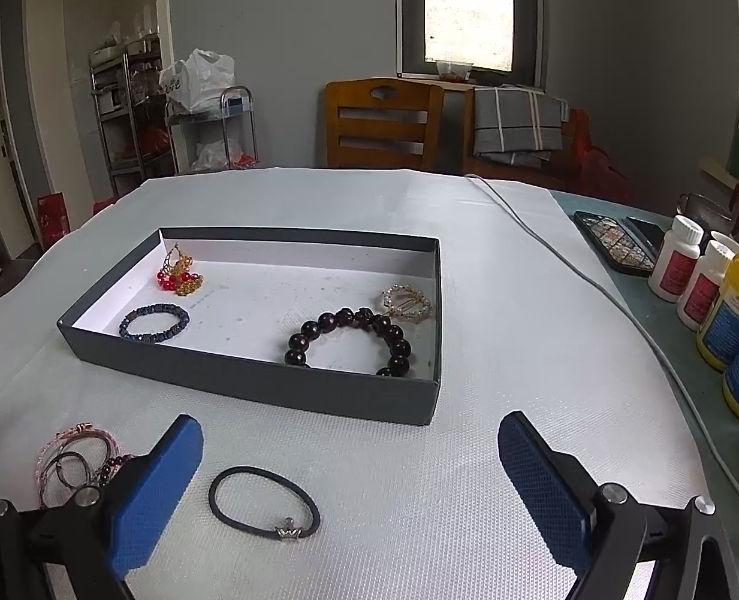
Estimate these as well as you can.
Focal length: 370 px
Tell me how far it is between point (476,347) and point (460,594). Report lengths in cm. Best guess: 17.7 centimeters.
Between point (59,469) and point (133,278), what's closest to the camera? Point (59,469) is the nearer one.
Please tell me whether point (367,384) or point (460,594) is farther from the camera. Point (367,384), by depth.
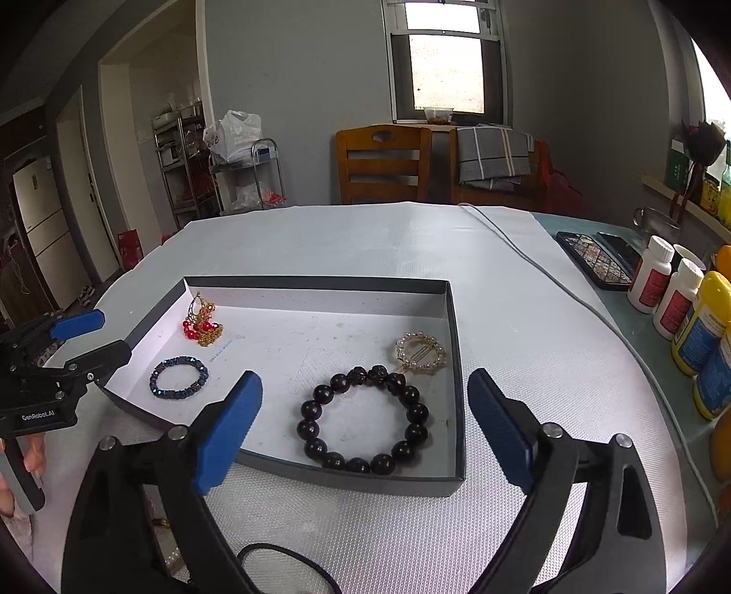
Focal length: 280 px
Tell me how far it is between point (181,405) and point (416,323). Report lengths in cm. Best guess: 21.9 centimeters.
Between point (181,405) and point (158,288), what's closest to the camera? Point (181,405) is the nearer one.
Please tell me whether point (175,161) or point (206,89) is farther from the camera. Point (175,161), by depth.
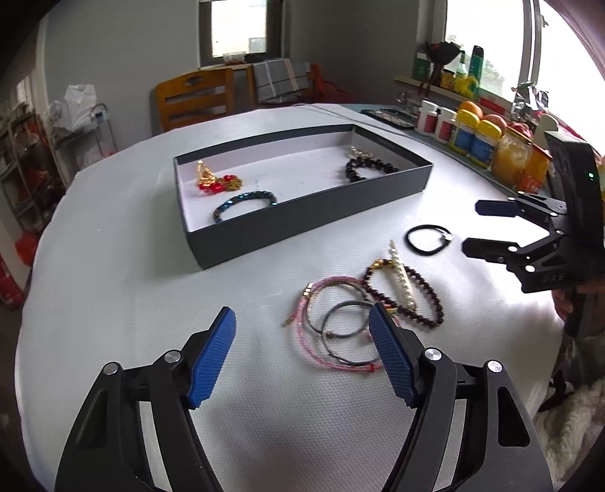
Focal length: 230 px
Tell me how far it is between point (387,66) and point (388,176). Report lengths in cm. Best guess: 113.5 centimeters.
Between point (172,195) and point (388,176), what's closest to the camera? Point (388,176) is the nearer one.
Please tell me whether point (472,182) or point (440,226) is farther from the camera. Point (472,182), by depth.
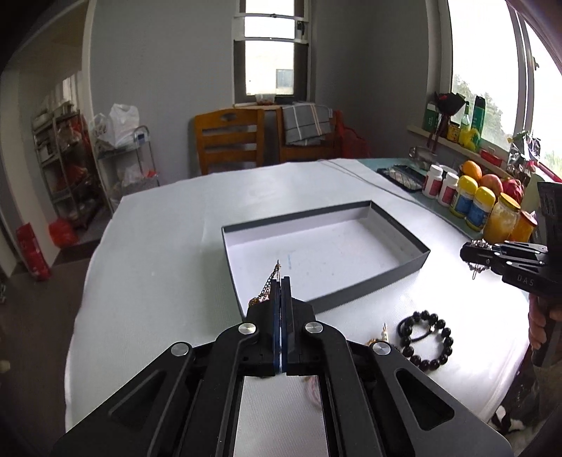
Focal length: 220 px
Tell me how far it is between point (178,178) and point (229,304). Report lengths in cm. Best guess: 122.2 centimeters.
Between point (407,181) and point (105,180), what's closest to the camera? Point (407,181) is the nearer one.
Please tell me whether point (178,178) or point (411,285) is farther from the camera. Point (178,178), by depth.
